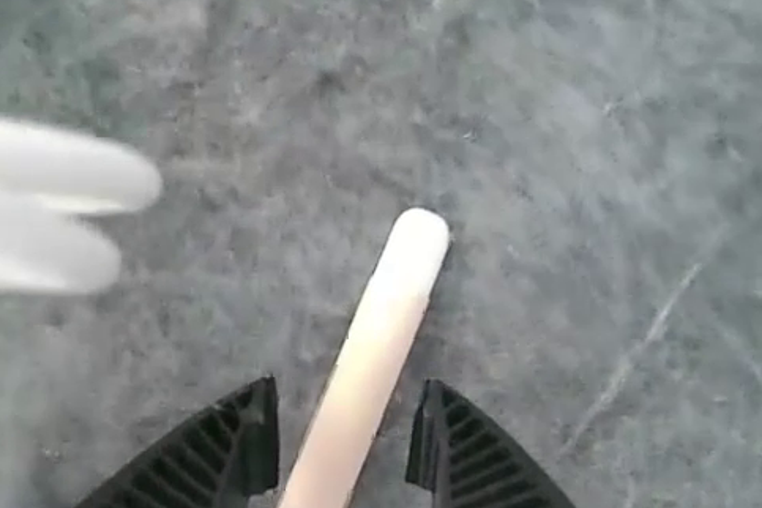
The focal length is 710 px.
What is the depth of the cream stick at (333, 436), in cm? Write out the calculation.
Actual size ≈ 1.3 cm
Endpoints: (309, 426), (368, 451)
Size in the image = √((368 − 309)² + (451 − 426)²) = 64 px
Depth = focal length × actual size ÷ size in the image = 710 × 1.3 ÷ 64 = 14.4 cm
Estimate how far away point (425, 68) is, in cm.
15.4
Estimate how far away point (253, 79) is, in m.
0.157
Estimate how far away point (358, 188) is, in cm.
15.2
